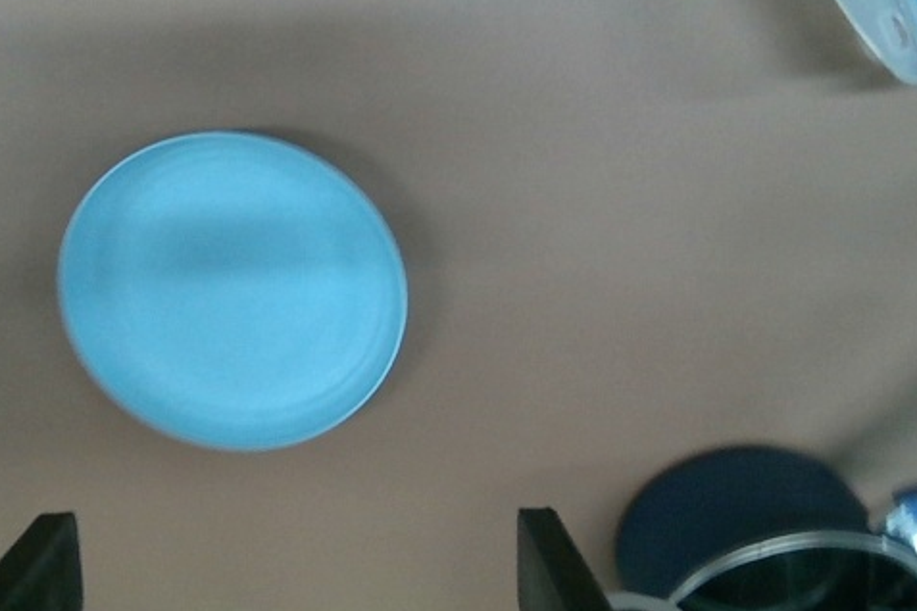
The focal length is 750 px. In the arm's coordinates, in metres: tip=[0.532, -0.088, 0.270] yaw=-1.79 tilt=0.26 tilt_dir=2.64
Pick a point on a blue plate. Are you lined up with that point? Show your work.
Blue plate: at (233, 287)
Going straight down, the gripper lands at: (362, 180)
Offset right in the picture: about -0.077 m
Offset up in the picture: about -0.065 m
Picture right, in the arm's axes = (cos(yaw), sin(yaw)) = (cos(-1.79), sin(-1.79)) = (-0.217, -0.976)
Picture up, in the arm's axes = (-sin(yaw), cos(yaw)) = (0.976, -0.217)
Move = offset right * picture right + offset up * picture up = -0.077 * (-0.217, -0.976) + (-0.065) * (0.976, -0.217) = (-0.047, 0.089) m
Goal = tip + move = (0.532, -0.088) + (-0.047, 0.089) = (0.485, 0.001) m
Distance to move = sqrt((-0.047)^2 + 0.089^2) = 0.101 m
Lined up (within 0.02 m)? 0.101 >= 0.02, so no
